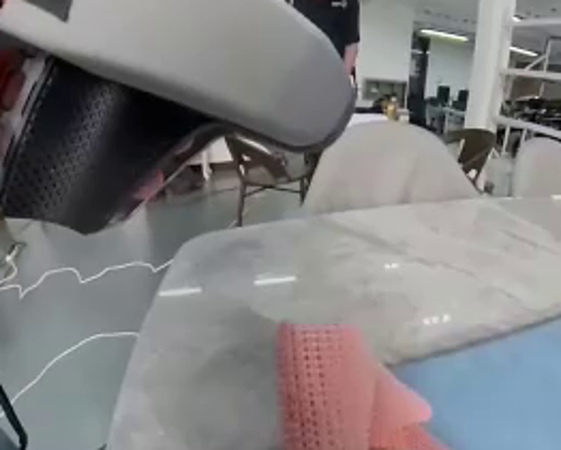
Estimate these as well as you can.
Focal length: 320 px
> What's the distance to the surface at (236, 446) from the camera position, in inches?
4.9
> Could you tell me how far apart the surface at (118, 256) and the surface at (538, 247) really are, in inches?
87.2
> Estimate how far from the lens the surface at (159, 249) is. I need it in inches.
82.5
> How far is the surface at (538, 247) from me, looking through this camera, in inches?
10.9
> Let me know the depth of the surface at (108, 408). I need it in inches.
39.8
